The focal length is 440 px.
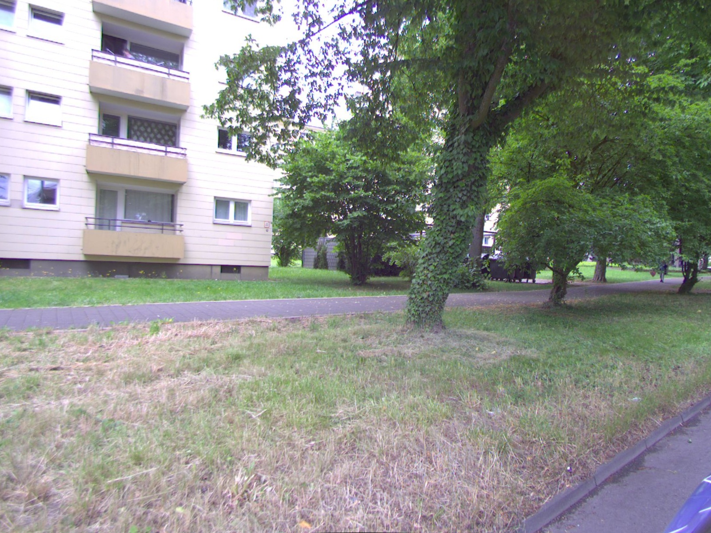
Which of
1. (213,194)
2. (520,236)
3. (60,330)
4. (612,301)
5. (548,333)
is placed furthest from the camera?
(213,194)

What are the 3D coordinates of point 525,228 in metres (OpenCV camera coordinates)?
(3.07, -0.66, 7.88)

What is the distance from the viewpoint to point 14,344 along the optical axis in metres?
5.34

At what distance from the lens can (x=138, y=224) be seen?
1652cm

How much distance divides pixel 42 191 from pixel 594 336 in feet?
61.0

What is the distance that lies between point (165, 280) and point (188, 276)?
1.90m

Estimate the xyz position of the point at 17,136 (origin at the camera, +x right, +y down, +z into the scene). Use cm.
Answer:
(-1067, -395, 1409)

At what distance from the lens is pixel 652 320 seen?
372 inches

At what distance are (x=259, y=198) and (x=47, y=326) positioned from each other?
12.1 meters

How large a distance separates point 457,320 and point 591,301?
22.8ft

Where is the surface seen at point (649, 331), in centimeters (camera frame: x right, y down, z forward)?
(547, 117, 812)

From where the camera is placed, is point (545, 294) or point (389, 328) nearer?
point (389, 328)

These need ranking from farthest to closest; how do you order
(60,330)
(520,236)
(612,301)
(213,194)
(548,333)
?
(213,194)
(612,301)
(520,236)
(548,333)
(60,330)

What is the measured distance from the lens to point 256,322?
302 inches

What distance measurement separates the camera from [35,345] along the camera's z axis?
525 cm

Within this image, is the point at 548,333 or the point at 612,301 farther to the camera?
the point at 612,301

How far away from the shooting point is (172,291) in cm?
1215

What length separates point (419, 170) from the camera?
6.03 meters

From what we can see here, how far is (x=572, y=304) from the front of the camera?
38.6ft

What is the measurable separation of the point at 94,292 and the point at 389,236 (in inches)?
354

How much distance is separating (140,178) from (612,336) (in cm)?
1519

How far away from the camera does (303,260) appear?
1124 inches
